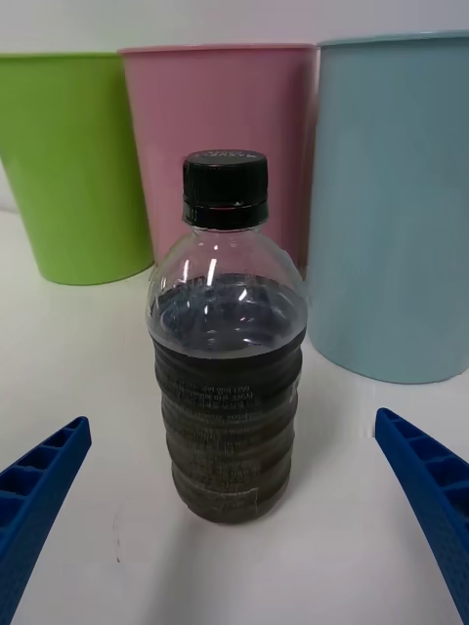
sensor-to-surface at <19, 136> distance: 0.348 metres
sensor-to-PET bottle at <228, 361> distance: 0.139 metres
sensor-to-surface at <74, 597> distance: 0.180 metres
